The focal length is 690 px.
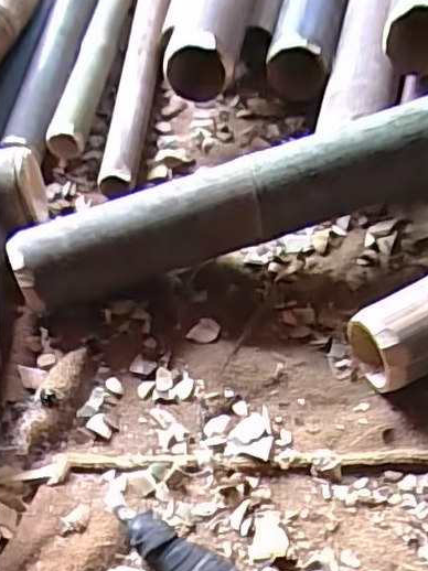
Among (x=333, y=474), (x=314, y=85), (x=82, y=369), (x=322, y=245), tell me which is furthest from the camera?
(x=314, y=85)

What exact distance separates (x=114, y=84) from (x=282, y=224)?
289mm

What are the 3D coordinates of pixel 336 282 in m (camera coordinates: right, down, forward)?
(0.109, 0.000, 0.620)

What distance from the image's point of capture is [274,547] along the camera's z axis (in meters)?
0.469

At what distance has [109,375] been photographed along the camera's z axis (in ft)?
1.850

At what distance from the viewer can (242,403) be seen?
54.3cm

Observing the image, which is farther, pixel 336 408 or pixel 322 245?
pixel 322 245

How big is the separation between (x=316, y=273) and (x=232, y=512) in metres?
0.239

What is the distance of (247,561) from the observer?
1.521 ft

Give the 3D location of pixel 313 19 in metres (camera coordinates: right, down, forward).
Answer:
(0.100, -0.261, 0.749)

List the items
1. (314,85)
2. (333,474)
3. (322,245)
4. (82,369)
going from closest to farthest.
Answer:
(333,474) → (82,369) → (322,245) → (314,85)

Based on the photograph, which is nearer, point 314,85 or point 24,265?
point 24,265

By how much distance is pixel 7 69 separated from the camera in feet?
2.361

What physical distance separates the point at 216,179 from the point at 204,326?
121 millimetres

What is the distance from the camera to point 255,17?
76.8 cm

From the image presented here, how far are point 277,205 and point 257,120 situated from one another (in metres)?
0.194

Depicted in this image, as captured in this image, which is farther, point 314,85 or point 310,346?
point 314,85

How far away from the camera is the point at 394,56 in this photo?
0.668 m

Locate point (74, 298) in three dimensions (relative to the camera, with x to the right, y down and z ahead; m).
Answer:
(-0.119, 0.013, 0.590)

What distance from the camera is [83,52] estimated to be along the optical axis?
0.765 meters

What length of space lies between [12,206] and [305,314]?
26.7 cm

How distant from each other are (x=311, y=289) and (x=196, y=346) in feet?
0.388

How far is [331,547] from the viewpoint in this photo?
1.537 feet
